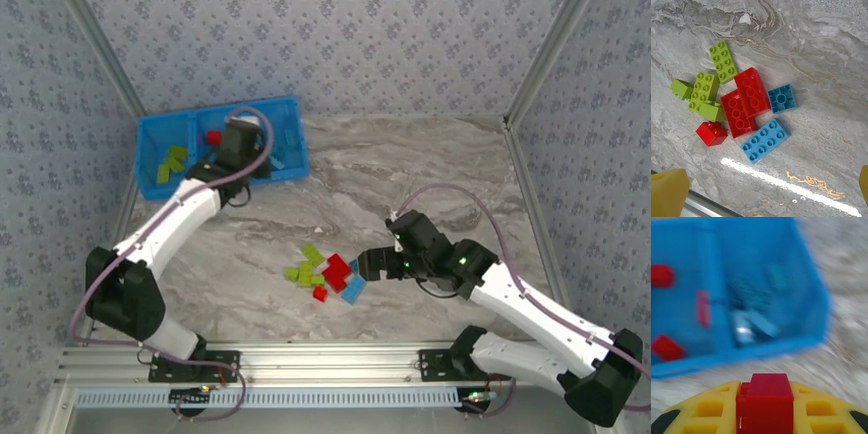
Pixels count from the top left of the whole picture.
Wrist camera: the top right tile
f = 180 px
- From the jaws, how far left or right is the small red cube near (x=711, y=134)?
- 85 mm to the left.
- How far must I push the gripper forward so the fingertips line up with the small red cube near (x=711, y=134)?
- Roughly 140 mm.
